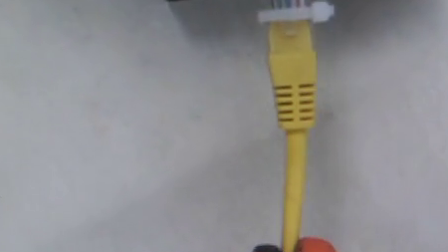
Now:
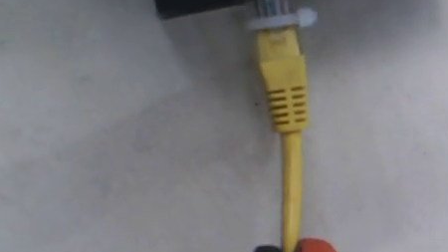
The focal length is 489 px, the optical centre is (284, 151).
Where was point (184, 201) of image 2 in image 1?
[222, 172]
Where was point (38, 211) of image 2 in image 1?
[106, 179]
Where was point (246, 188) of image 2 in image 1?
[276, 160]
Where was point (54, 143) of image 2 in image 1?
[118, 123]
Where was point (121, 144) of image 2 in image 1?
[169, 123]
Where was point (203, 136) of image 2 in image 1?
[237, 114]
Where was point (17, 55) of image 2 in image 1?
[93, 55]
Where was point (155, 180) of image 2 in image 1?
[197, 153]
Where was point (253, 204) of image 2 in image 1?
[283, 175]
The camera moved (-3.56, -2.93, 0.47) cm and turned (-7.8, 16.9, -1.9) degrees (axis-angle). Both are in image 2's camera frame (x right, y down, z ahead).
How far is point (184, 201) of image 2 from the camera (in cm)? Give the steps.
Same point in image 1: (222, 172)
Lens distortion: small
Corrected for the turn = (222, 172) rotated by (7.8, -16.9, 1.9) degrees = (65, 99)
Disparity in x = 65 - 184 = -119 px
Pixels from centre = 65 - 284 = -219 px
Depth = (focal length · move right - pixels from centre · move ahead) / disparity = (489 · (-3.56) - (-219) · 0.47) / (-119) = (-1740.84 - (-102.93)) / (-119) = -1637.91 / (-119) = 13.8 cm
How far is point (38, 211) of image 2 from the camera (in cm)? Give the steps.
Same point in image 1: (106, 179)
Lens distortion: small
Corrected for the turn = (106, 179) rotated by (7.8, -16.9, 1.9) degrees = (-84, 101)
Disparity in x = -84 - 38 = -122 px
Pixels from centre = -84 - 284 = -368 px
Depth = (focal length · move right - pixels from centre · move ahead) / disparity = (489 · (-3.56) - (-368) · 0.47) / (-122) = (-1740.84 - (-172.96)) / (-122) = -1567.88 / (-122) = 12.9 cm
